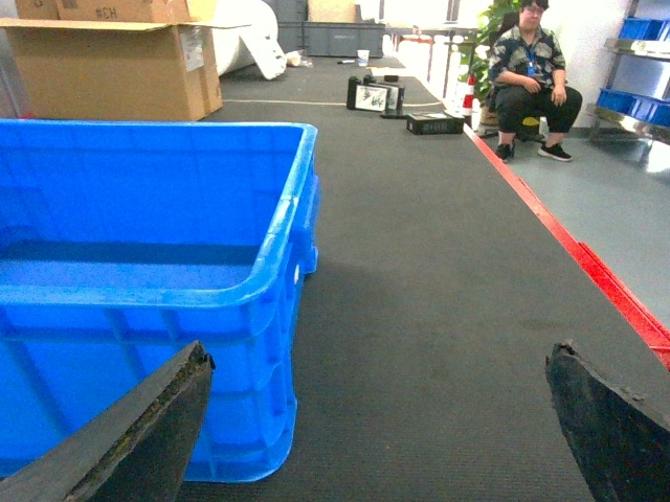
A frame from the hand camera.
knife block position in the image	not found
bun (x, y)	can't see any bun
